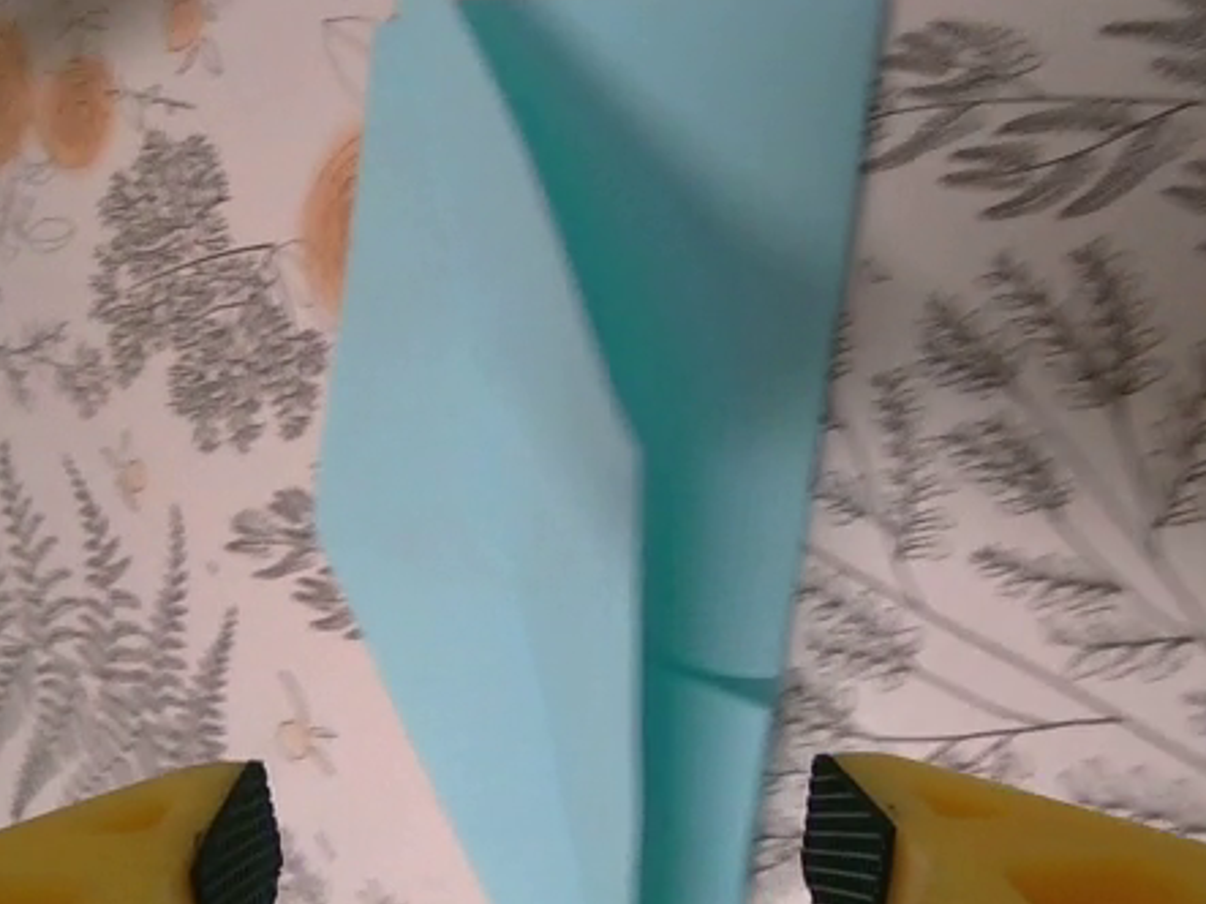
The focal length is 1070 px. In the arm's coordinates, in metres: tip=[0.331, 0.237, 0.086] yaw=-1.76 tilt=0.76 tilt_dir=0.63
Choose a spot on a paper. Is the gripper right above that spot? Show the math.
Paper: pixel (605, 219)
Where the gripper would land: (829, 664)
Gap right in the picture ≈ -0.034 m
Gap up in the picture ≈ 0.069 m
Picture right, in the arm's axes = (cos(yaw), sin(yaw)) = (cos(-1.76), sin(-1.76)) = (-0.188, -0.982)
Picture up, in the arm's axes = (-sin(yaw), cos(yaw)) = (0.982, -0.188)
Move = gap right · picture right + gap up · picture up = -0.034 · (-0.188, -0.982) + 0.069 · (0.982, -0.188) = (0.074, 0.020) m
Goal = tip + move = (0.331, 0.237) + (0.074, 0.020) = (0.405, 0.257) m
Length of the move = √(0.074² + 0.020²) = 0.077 m
Lined up (within 0.02 m)? 0.077 ≥ 0.02, so no
